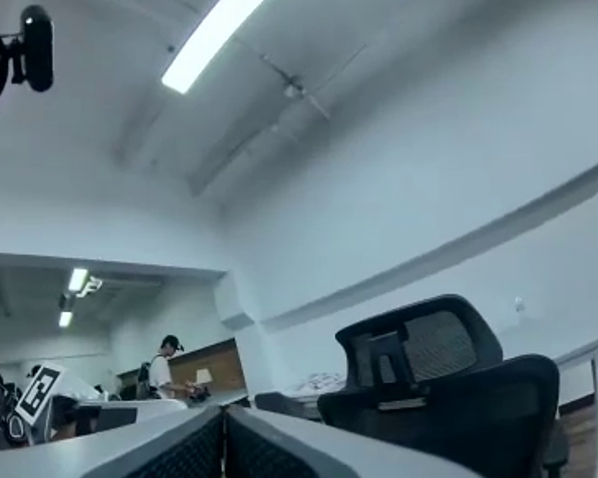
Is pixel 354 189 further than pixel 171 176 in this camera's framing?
No

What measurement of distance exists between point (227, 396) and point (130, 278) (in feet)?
8.611

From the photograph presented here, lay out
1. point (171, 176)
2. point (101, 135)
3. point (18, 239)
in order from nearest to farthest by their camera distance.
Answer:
point (18, 239)
point (101, 135)
point (171, 176)

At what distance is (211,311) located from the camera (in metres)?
3.196

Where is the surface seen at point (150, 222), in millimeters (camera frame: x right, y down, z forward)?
(-1491, -211, 2234)

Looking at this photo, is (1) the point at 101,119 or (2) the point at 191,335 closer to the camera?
(1) the point at 101,119

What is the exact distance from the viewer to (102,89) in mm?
1528

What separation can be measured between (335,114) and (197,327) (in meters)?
3.289

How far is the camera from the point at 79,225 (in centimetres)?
159.7

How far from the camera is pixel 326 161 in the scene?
8.210 feet

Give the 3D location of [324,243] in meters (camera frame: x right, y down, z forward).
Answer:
(0.240, 0.045, 2.398)

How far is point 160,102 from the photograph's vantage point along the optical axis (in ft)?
6.241

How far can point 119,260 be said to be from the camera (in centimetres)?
179.0

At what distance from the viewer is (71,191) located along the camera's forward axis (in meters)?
1.635

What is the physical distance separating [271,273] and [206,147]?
1.603 meters

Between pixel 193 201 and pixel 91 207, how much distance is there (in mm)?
1261

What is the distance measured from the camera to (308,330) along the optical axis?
247.1 centimetres
